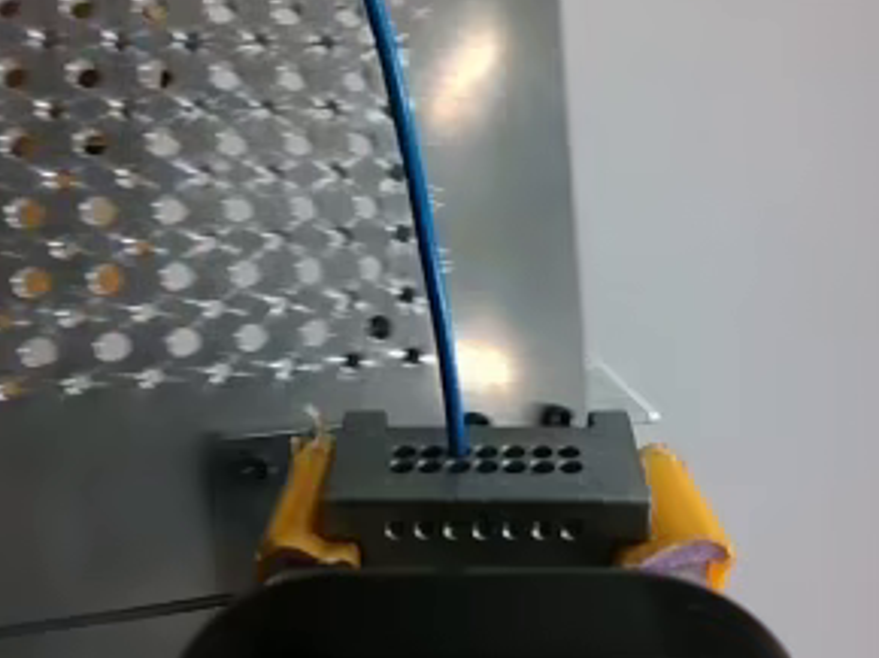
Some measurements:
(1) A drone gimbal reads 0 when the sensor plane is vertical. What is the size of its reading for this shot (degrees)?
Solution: about 75°
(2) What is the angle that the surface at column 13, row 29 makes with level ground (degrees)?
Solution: about 4°
